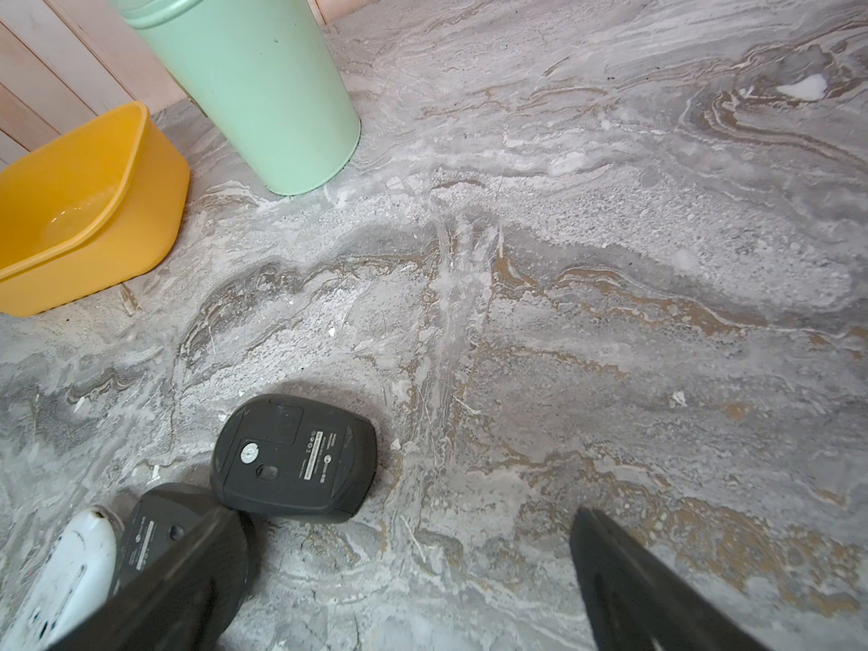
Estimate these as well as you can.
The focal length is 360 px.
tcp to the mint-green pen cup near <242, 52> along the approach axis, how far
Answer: Roughly 218 millimeters.
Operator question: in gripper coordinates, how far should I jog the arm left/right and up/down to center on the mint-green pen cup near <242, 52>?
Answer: Shift 109 millimeters left and 127 millimeters up.
